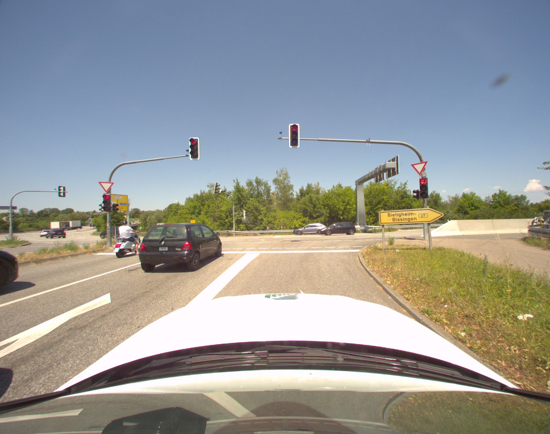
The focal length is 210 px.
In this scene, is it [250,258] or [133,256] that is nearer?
[250,258]

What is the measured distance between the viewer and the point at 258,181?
40765 mm

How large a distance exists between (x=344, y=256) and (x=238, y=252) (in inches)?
182

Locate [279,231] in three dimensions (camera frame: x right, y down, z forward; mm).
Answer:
(141, 2495, 32321)

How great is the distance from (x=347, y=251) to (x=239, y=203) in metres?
32.5

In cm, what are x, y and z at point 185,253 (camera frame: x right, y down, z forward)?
(-257, 103, 565)

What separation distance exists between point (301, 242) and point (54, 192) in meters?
32.3

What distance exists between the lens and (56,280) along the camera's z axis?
5.36 metres

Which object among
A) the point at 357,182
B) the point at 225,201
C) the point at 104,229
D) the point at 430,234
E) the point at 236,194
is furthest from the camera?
the point at 104,229

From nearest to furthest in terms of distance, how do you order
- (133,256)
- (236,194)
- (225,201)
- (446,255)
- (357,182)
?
1. (446,255)
2. (133,256)
3. (357,182)
4. (236,194)
5. (225,201)

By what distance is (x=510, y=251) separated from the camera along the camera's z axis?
6.75 meters

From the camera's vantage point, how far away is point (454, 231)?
48.6 ft

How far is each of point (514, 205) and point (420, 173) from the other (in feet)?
319

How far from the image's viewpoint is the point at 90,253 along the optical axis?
9971mm

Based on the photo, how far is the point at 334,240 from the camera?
47.3ft

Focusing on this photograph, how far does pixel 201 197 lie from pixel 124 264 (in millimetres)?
44995

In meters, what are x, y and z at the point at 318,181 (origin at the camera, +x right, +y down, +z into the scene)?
(12.33, -10.49, 64.54)

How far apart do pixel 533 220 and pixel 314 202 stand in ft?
76.8

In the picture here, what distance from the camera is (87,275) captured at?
5.78m

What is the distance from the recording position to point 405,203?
35488mm

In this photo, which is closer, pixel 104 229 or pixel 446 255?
pixel 446 255

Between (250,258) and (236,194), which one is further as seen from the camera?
(236,194)

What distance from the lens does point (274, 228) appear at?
34.8 metres
